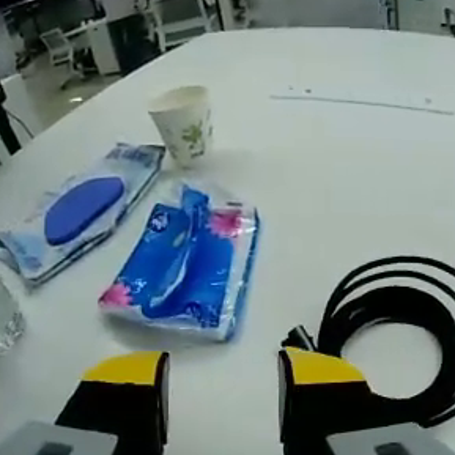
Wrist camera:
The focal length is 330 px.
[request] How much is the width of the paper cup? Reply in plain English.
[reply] It measures about 5.7 cm.
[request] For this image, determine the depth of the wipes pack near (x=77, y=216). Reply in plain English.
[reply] It's 34.2 cm away.
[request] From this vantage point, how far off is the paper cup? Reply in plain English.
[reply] It's roughly 33.9 cm from the lens.
